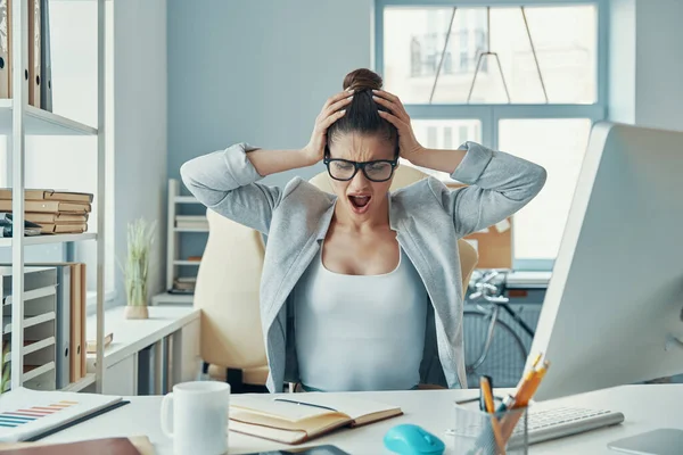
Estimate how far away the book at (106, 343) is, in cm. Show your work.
Edges: (86, 348), (113, 339)
Physical span ≈ 8.2 cm
Apparent span = √((113 - 86)² + (348 - 339)²) = 28 px
Focal length ≈ 760 px
Depth = focal length × physical span / apparent span = 760 × 8.2 / 28 = 222.6 cm
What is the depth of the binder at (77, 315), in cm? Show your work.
Edges: (78, 262), (78, 380)
Physical span ≈ 30.3 cm
Apparent span = 380 - 262 = 118 px
Depth = focal length × physical span / apparent span = 760 × 30.3 / 118 = 195.2 cm
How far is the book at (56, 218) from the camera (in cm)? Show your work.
Edges: (24, 218), (87, 219)
Physical span ≈ 15.0 cm
Apparent span = √((87 - 24)² + (219 - 218)²) = 63 px
Depth = focal length × physical span / apparent span = 760 × 15.0 / 63 = 181.0 cm
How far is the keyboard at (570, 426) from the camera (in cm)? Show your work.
Edges: (527, 427), (624, 418)
Physical span ≈ 14.1 cm
Apparent span = √((624 - 527)² + (427 - 418)²) = 97 px
Depth = focal length × physical span / apparent span = 760 × 14.1 / 97 = 110.5 cm
